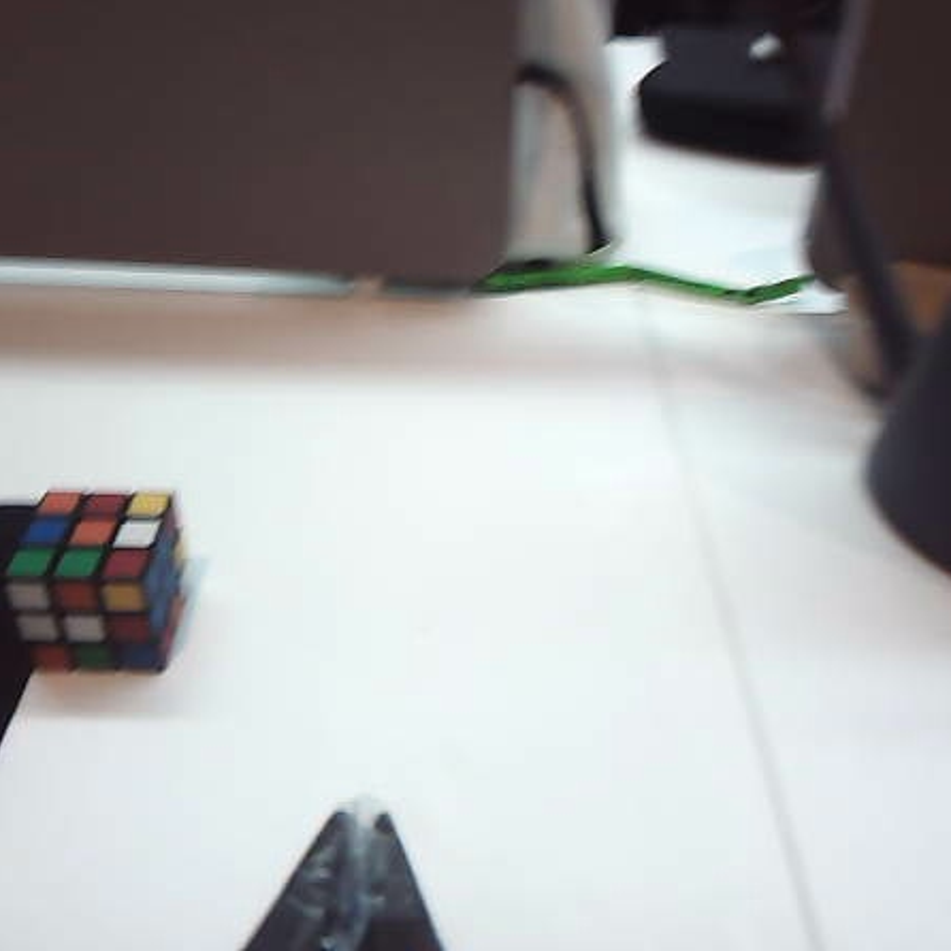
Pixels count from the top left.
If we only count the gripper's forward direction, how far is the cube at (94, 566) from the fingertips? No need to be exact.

roughly 10 in

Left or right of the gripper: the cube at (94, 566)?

left

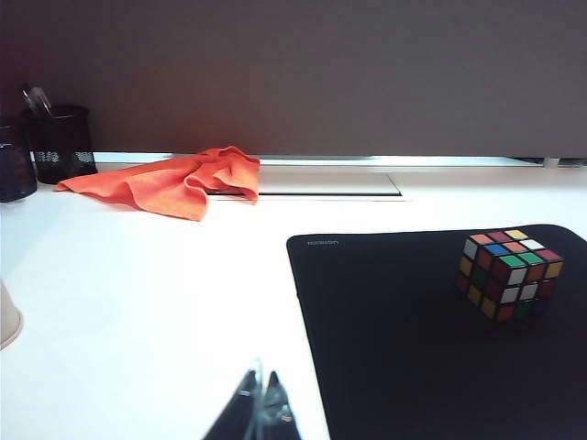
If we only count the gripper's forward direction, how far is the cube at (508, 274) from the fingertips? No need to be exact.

roughly 8 in

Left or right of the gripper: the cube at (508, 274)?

right

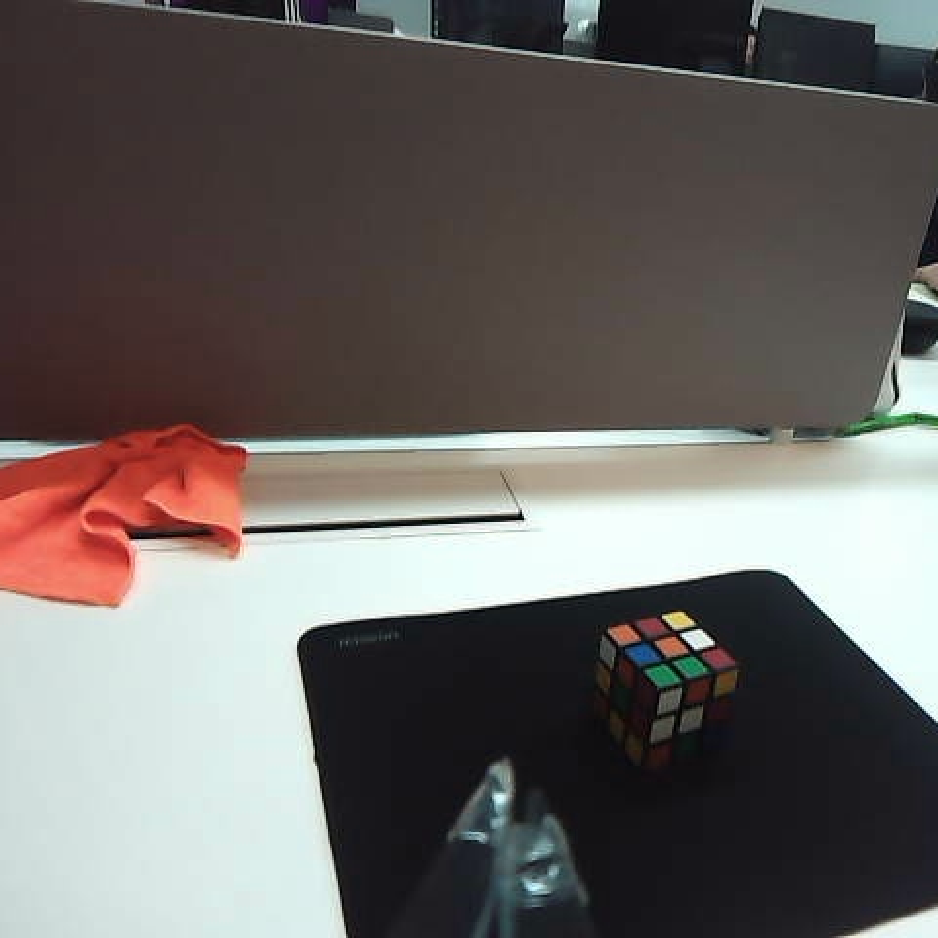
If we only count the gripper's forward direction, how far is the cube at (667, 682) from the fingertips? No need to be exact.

roughly 11 in

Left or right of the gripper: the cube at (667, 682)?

right

